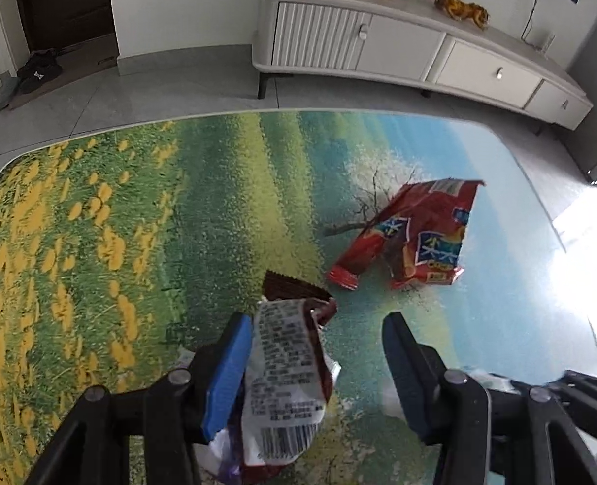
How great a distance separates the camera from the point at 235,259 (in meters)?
0.185

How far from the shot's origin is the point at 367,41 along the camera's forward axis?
803 mm

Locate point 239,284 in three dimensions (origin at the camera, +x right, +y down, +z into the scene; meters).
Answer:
(-0.035, 0.025, 0.177)

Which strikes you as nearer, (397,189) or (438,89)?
(397,189)

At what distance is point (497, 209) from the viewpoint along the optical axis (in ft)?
0.767

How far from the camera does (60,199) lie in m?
0.189

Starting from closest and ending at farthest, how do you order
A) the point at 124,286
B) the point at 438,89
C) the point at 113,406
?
the point at 113,406, the point at 124,286, the point at 438,89

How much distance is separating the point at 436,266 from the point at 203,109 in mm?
993

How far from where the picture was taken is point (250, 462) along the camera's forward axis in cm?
10.7

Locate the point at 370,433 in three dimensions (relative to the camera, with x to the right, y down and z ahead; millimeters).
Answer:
(38, 107, 142)

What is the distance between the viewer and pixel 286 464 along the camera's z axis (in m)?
0.109

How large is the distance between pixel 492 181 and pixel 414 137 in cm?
9.2

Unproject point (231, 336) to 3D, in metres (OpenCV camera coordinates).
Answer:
(-0.024, 0.033, 0.100)

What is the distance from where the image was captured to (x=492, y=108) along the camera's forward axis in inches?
49.12

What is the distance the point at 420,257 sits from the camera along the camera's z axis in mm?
160

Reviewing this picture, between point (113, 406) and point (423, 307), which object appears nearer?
point (113, 406)

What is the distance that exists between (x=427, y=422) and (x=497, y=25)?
5.438 feet

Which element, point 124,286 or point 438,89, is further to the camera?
point 438,89

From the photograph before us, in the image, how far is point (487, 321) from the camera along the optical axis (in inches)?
7.13

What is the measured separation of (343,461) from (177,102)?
111.6 cm

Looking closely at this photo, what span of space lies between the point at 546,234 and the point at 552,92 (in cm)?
139.5

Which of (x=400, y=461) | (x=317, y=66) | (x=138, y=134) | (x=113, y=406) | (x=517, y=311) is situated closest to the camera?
(x=113, y=406)

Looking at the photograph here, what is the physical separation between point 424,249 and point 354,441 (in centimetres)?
11.6
